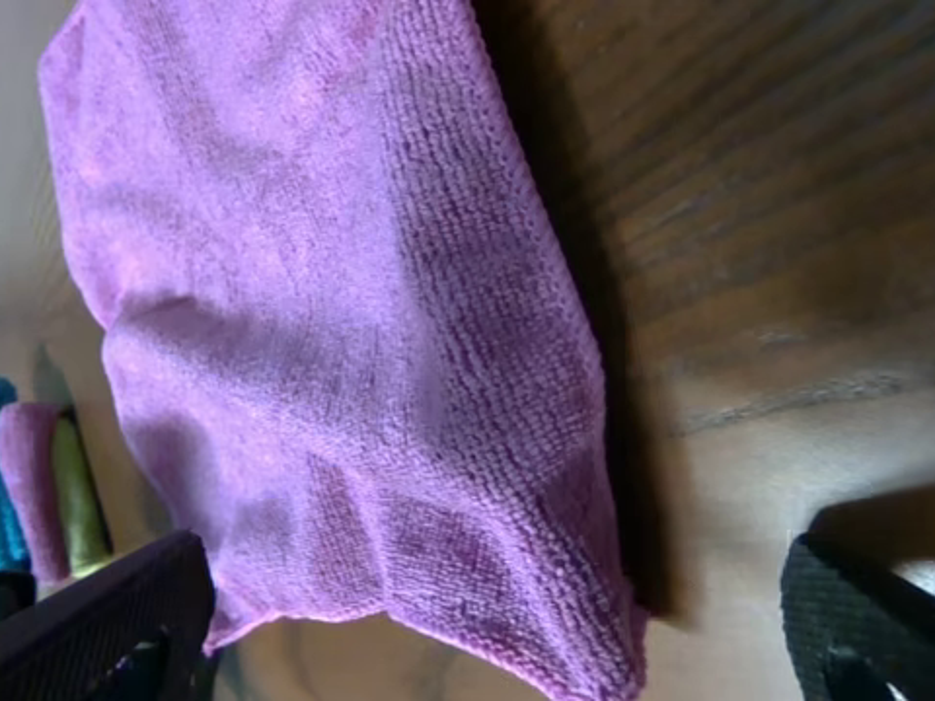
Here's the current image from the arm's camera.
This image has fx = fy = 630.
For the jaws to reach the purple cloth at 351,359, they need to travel 1.2 inches to the left, 0.4 inches up and 2.2 inches forward.
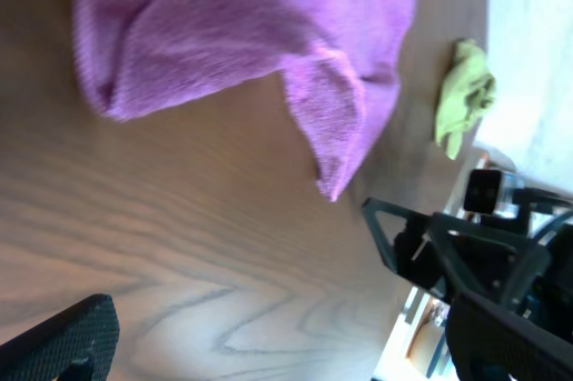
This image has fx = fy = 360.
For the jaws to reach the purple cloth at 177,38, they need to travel 1.4 inches to the left, 2.4 inches up and 2.9 inches forward.
